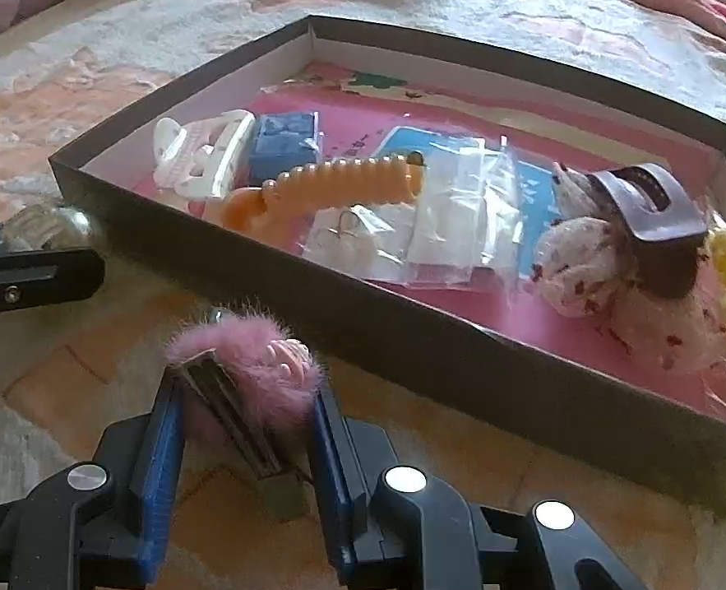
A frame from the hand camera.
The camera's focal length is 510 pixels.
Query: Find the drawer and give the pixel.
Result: Not in view
